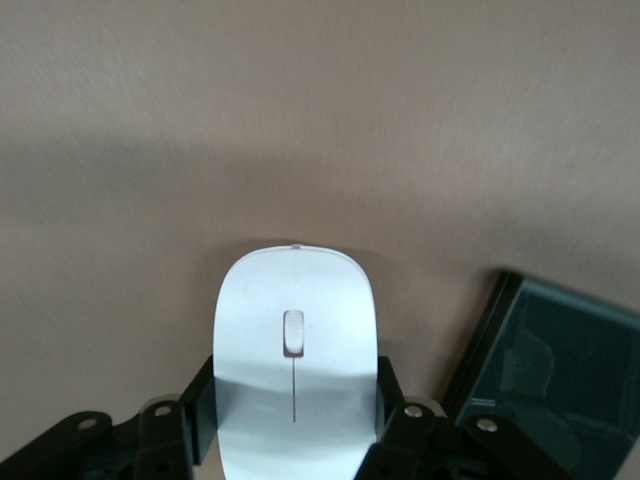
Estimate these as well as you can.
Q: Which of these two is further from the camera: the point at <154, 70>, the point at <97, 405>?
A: The point at <97, 405>.
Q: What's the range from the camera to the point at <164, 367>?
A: Approx. 16.3 centimetres.
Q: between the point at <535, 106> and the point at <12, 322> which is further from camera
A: The point at <12, 322>.
